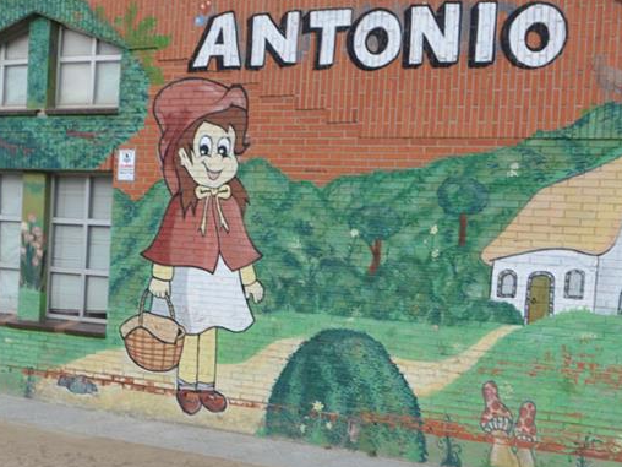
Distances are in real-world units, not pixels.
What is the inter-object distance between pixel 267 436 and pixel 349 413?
899 millimetres

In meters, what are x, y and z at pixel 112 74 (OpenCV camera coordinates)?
(-2.05, -1.64, 12.04)

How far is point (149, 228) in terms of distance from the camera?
37.6 feet

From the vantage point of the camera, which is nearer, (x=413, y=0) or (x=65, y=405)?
(x=413, y=0)

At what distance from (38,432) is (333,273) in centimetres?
307

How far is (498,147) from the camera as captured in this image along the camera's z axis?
31.6 ft

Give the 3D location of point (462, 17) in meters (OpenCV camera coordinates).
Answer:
(1.26, -1.80, 9.80)

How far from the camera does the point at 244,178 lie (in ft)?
35.8

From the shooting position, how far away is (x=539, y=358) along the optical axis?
369 inches

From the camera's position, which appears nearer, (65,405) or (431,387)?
(431,387)

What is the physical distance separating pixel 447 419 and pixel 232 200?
2.91 meters

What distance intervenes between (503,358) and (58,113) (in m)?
5.43

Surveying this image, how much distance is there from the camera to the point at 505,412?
9.49 meters

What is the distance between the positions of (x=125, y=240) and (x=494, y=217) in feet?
12.8

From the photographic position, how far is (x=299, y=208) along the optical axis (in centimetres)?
1060

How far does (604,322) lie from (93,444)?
448cm

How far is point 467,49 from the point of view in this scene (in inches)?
386

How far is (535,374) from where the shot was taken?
9370mm

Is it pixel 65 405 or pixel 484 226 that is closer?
pixel 484 226

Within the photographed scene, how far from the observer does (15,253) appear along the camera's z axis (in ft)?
41.5

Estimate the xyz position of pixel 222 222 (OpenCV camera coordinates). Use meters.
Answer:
(-0.84, -0.10, 11.04)
